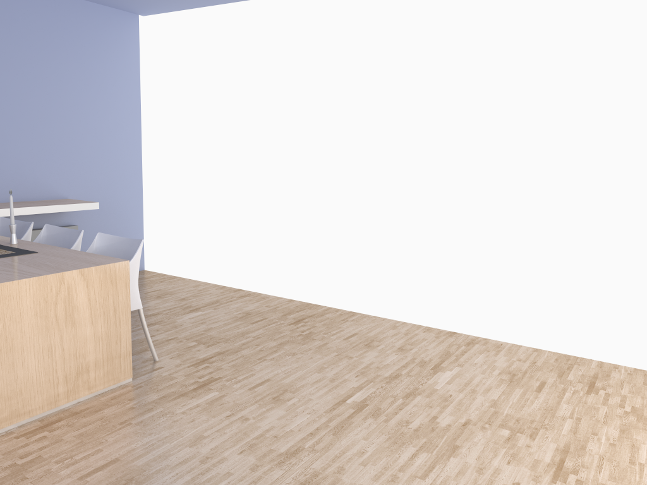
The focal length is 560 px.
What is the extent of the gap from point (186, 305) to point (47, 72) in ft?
8.03

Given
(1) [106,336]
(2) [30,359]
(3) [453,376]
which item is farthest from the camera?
(3) [453,376]

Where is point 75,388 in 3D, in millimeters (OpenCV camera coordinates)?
(-1309, 769, 2957)

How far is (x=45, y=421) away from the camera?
2766 millimetres

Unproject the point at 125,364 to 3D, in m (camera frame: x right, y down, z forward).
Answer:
(-1.14, 0.70, 3.22)

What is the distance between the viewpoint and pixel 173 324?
170 inches

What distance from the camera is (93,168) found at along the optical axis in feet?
18.2

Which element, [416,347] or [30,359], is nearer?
[30,359]

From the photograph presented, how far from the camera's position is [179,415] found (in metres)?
2.87

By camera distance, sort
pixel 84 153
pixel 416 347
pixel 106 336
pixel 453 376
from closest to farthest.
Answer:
pixel 106 336, pixel 453 376, pixel 416 347, pixel 84 153

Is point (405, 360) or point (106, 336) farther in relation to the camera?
point (405, 360)

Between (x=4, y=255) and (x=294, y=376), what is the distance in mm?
1808

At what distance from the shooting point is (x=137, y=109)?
5.91 m

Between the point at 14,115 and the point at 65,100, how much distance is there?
51 cm

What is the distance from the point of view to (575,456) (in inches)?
102

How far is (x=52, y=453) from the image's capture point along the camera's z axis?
8.14ft

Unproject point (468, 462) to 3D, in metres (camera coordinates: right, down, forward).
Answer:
(0.65, 0.99, 2.51)

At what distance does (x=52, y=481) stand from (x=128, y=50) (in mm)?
4630

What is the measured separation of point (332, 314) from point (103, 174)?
9.15ft

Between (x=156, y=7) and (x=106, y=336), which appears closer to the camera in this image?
(x=106, y=336)

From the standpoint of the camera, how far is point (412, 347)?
13.1 feet

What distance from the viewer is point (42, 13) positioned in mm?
4947

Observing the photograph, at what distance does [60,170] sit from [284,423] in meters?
3.69
